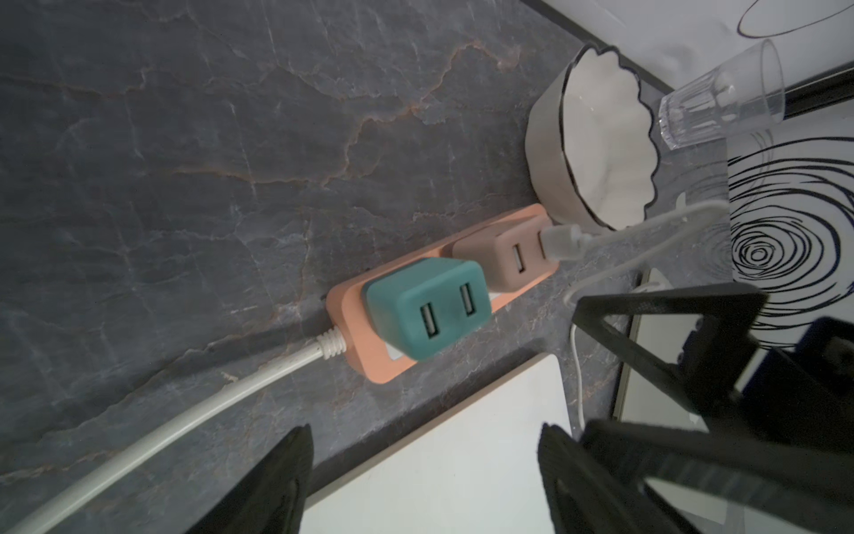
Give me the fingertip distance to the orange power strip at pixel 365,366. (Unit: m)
0.057 m

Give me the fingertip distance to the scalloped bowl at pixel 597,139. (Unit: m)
0.305 m

